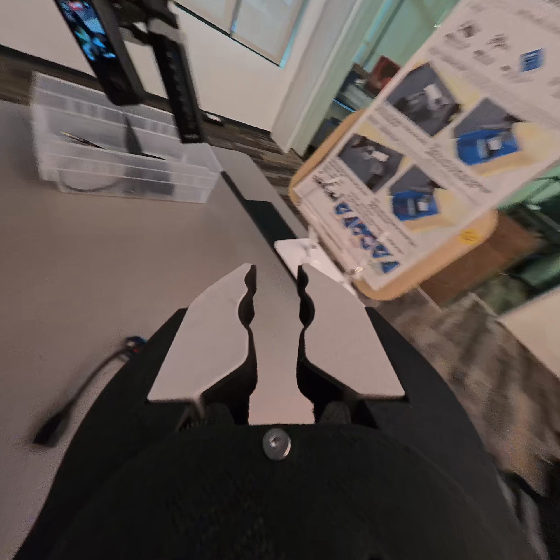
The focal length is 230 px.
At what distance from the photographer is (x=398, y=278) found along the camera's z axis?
1.358ft

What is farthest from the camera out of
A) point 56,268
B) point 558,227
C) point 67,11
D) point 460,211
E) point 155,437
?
point 558,227

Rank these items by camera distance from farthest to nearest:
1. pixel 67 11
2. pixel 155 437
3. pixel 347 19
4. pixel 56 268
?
pixel 347 19 > pixel 56 268 > pixel 67 11 > pixel 155 437

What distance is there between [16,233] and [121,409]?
452mm

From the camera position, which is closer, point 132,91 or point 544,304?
point 132,91

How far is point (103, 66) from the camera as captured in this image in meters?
0.257

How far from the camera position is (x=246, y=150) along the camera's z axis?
273.4 cm

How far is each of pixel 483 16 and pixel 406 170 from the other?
0.227 m

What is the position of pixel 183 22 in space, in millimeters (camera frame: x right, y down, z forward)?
(-865, -2294, 2096)

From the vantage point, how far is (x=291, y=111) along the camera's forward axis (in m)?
3.121

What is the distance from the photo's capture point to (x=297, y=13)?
253.5 cm

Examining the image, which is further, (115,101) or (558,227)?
(558,227)

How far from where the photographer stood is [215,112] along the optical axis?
2.809m

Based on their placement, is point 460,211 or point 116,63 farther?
point 460,211

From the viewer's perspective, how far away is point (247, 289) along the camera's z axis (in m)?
0.105

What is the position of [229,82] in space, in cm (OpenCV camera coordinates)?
(-57.3, -222.3, 264.7)

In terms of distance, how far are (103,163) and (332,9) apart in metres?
3.512

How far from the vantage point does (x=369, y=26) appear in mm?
2591

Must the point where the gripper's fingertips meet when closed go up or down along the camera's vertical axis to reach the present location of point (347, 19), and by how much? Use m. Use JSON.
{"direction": "up", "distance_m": 2.685}

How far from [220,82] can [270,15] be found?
2.645 feet

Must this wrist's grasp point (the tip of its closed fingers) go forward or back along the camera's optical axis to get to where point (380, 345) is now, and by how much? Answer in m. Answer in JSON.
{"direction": "back", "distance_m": 0.067}

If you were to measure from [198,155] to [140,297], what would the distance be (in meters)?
0.400

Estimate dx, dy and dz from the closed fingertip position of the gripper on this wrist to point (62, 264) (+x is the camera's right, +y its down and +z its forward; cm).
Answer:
(-31.7, -1.5, 19.9)

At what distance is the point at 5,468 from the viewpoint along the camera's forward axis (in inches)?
8.46

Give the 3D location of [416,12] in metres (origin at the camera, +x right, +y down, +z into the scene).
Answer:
(1.890, -3.697, 3.249)

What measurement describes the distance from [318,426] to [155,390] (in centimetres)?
4.5

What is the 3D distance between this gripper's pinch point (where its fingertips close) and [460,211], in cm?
37.3
